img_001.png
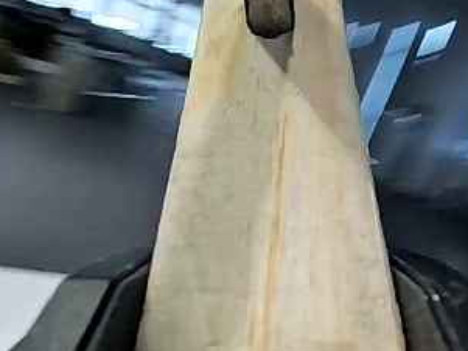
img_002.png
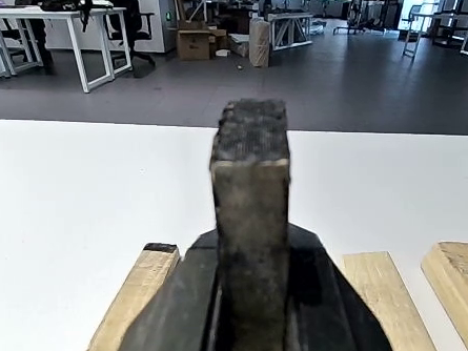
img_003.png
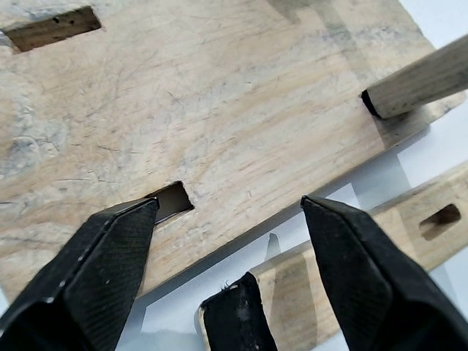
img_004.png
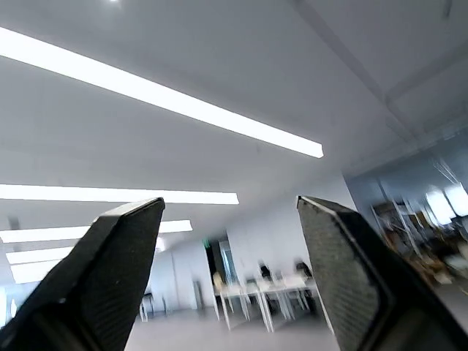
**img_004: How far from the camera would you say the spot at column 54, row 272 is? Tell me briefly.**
5.6 cm, roughly.

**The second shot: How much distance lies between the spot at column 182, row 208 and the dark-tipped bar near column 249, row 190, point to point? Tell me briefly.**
About 24.4 cm apart.

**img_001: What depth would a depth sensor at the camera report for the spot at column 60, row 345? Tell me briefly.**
Its depth is about 6.1 cm.

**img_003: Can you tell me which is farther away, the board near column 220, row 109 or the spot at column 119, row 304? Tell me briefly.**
That's the board near column 220, row 109.

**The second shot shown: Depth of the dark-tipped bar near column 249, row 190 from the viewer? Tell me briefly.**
Approximately 5.4 cm.

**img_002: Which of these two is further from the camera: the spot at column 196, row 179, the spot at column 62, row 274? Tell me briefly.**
The spot at column 196, row 179, it's more distant.

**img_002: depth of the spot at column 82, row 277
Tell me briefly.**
The camera is 21.9 cm from the spot at column 82, row 277.

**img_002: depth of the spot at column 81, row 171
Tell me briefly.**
The spot at column 81, row 171 sits about 36.0 cm away.

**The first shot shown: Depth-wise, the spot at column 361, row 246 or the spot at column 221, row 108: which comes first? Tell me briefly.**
The spot at column 361, row 246.

